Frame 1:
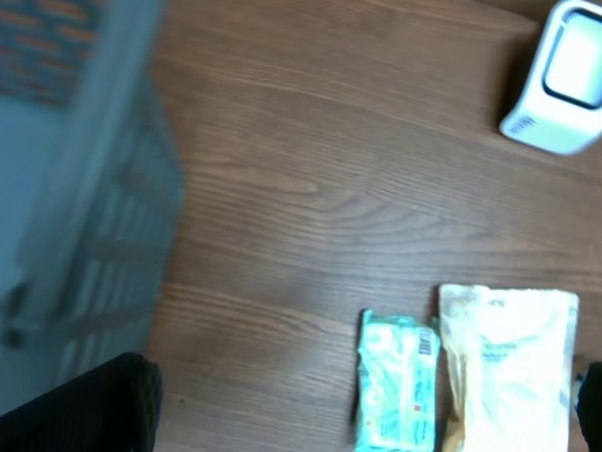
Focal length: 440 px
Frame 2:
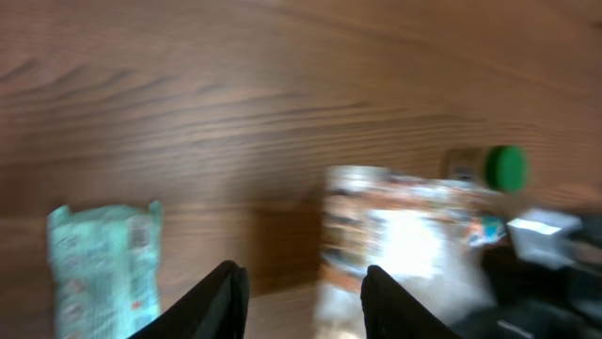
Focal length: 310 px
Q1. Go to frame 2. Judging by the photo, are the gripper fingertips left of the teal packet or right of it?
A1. right

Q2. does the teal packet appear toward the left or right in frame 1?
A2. right

